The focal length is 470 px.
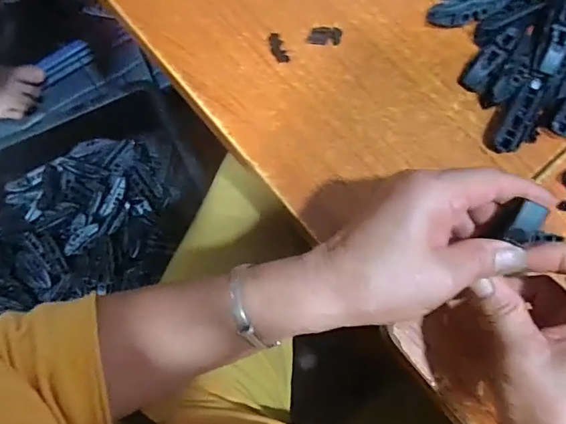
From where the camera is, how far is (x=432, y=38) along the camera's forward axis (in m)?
0.424

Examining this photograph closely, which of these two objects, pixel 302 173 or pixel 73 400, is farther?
pixel 302 173

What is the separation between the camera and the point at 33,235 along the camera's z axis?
2.385 feet

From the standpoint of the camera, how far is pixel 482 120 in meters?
0.401

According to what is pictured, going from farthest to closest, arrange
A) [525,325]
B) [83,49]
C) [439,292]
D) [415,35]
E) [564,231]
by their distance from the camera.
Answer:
[83,49], [415,35], [564,231], [525,325], [439,292]

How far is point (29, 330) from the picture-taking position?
26.2 cm

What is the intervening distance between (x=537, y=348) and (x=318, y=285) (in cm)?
12.7

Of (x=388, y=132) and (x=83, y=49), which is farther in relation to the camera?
(x=83, y=49)

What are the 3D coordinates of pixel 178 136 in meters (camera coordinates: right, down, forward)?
(-0.153, -0.111, 0.695)

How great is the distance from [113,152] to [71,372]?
56.3 cm

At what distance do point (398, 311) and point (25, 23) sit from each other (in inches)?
39.15

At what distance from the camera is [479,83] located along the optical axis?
403mm

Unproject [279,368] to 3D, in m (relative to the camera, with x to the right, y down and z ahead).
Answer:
(-0.003, 0.157, 0.476)

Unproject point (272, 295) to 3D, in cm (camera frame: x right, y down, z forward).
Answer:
(-0.6, 4.5, 25.4)

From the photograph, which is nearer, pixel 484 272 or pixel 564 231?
pixel 484 272

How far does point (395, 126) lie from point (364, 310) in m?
0.199

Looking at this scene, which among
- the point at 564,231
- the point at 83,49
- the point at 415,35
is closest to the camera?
the point at 564,231

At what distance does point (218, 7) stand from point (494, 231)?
0.308 m

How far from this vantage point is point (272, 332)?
0.254 m

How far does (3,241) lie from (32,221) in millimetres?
58

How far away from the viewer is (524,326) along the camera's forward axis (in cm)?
26.9

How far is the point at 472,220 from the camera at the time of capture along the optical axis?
0.292 m

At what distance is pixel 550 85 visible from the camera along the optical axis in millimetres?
398
